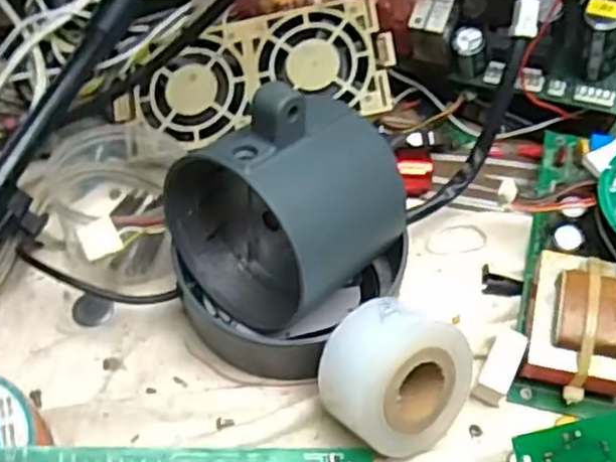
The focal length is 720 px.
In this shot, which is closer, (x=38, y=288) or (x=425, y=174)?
(x=38, y=288)

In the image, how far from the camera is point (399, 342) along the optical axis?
0.28m

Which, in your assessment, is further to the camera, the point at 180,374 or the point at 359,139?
the point at 180,374

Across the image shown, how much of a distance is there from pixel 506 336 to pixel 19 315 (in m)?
0.23

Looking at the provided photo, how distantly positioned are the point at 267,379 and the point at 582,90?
0.22 metres

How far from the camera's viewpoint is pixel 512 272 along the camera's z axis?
0.36 meters

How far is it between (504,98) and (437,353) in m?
0.14

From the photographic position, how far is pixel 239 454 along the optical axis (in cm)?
28.8

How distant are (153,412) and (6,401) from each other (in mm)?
60

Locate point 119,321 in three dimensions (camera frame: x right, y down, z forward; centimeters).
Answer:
(-9.1, 4.4, 34.8)

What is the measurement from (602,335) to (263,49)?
218 millimetres

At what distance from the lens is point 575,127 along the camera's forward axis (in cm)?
40.3

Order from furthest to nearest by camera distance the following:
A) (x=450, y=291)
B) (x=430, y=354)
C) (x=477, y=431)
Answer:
1. (x=450, y=291)
2. (x=477, y=431)
3. (x=430, y=354)

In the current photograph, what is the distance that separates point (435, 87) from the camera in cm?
41.6

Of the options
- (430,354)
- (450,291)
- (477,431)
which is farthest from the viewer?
(450,291)

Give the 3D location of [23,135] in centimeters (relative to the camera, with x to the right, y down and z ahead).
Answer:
(-13.3, -4.5, 34.0)

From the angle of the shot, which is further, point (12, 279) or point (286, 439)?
point (12, 279)

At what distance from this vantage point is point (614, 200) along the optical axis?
0.33m

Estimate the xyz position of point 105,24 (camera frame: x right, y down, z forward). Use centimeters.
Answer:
(-10.2, -10.4, 36.7)

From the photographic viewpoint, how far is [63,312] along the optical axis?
0.35 m

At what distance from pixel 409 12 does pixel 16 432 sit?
0.27 metres

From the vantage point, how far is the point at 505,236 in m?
0.37

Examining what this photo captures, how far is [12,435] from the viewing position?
0.922ft
